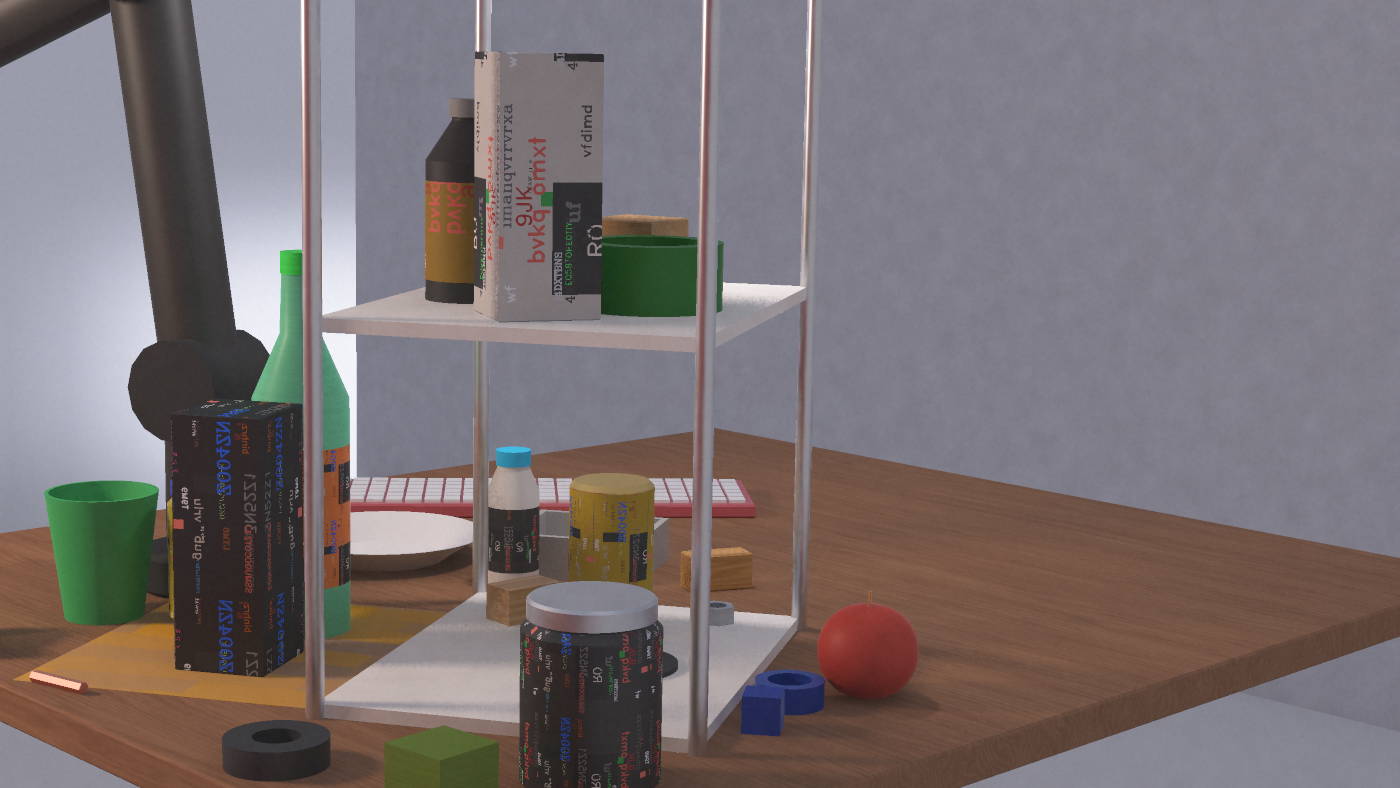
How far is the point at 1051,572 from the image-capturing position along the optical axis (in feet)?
6.601

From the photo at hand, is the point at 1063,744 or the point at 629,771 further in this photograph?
the point at 1063,744

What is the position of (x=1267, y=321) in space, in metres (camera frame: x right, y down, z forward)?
(1.238, -0.158, 4.835)

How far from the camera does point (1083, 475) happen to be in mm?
5216

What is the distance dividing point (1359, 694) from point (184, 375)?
139.11 inches

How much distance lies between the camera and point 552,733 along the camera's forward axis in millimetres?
1358

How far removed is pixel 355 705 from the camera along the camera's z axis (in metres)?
1.532

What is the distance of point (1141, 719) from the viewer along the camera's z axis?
1.651 m

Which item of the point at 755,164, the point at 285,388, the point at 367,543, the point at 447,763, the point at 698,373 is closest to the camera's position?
the point at 447,763

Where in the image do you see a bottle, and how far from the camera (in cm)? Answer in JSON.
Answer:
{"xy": [513, 517], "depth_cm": 189.4}

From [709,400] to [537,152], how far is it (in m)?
0.207

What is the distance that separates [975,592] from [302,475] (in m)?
0.608

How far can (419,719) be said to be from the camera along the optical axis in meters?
1.518

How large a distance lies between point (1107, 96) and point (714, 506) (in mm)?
3103

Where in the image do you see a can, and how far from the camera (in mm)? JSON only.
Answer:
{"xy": [612, 529], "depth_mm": 1689}

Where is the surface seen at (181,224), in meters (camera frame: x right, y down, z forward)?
(-0.428, -0.140, 1.828)

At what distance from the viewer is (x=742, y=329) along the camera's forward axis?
1.534m

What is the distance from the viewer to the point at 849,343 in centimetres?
568.8

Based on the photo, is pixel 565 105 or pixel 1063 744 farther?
pixel 1063 744
